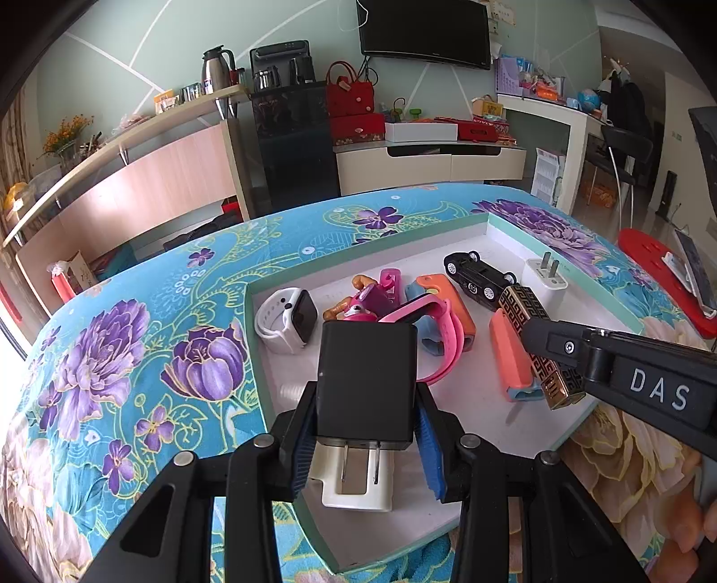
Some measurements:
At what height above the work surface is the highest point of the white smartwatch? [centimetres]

3.3 cm

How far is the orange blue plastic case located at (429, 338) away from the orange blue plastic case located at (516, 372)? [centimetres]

6.3 cm

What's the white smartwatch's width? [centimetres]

5.0 cm

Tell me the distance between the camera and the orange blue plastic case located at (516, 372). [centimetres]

15.0 cm

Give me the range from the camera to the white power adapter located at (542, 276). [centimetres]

18.2 cm

